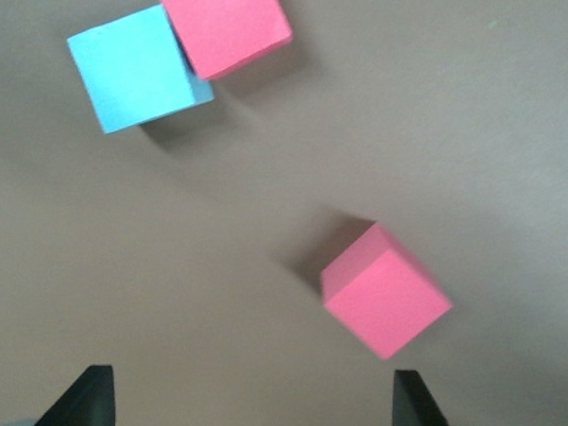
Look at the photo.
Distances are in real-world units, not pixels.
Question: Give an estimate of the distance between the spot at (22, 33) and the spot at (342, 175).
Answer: about 24.9cm

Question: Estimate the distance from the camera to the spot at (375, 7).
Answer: about 31.8cm

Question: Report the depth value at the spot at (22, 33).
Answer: about 33.3cm

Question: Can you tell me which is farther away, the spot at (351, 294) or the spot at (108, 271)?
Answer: the spot at (108, 271)

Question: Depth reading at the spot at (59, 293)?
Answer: about 38.9cm

